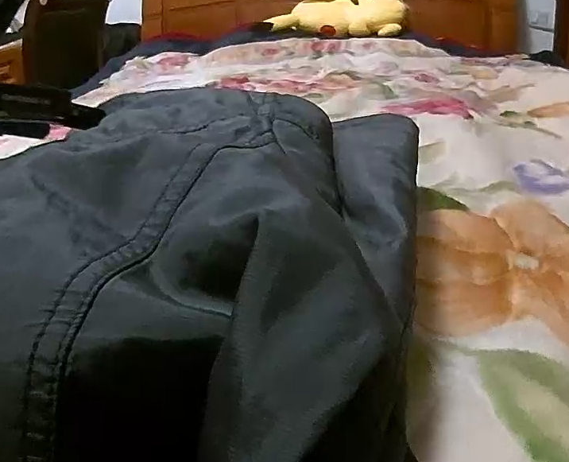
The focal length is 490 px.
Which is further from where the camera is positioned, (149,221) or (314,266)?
(149,221)

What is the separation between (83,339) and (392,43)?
58.68 inches

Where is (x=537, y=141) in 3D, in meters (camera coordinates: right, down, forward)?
(0.218, -0.090, 0.393)

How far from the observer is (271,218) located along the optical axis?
0.379ft

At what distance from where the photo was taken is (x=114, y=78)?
141.4cm

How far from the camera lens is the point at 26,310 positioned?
9.8 centimetres

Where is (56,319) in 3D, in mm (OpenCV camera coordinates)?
(-48, 16, 95)

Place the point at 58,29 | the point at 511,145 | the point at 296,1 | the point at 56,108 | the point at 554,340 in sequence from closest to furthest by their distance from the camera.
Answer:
the point at 554,340 → the point at 56,108 → the point at 511,145 → the point at 58,29 → the point at 296,1

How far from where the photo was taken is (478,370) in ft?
0.527

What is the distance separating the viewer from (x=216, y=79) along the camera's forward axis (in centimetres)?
101.7

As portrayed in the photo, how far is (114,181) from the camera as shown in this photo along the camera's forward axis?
15.3cm

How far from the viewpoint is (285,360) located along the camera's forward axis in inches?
3.69

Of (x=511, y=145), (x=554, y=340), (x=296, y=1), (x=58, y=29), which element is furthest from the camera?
(x=296, y=1)

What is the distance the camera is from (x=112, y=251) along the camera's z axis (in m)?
0.116

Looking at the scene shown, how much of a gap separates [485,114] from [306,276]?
0.456 m

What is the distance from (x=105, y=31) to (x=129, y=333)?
1801 millimetres

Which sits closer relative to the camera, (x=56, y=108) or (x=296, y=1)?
(x=56, y=108)

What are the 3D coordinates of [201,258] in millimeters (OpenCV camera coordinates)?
(-19, 6, 113)

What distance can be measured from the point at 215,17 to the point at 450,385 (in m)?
1.864

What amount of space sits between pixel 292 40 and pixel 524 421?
5.028ft

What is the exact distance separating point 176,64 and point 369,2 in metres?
0.649

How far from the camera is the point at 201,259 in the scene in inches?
4.43
